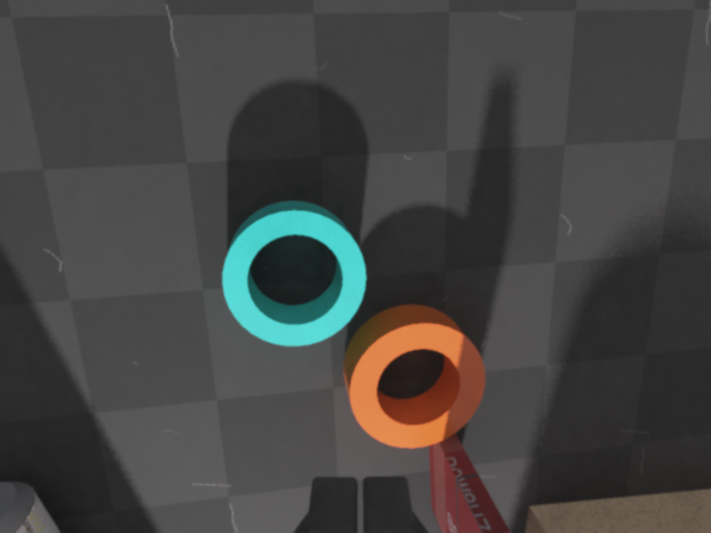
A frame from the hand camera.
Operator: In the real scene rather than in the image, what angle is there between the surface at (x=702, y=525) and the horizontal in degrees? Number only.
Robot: 90
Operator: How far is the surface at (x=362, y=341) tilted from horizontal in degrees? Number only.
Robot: 90
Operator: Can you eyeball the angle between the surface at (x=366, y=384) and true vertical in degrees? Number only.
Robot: 90
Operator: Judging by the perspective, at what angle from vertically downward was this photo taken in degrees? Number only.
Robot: 19
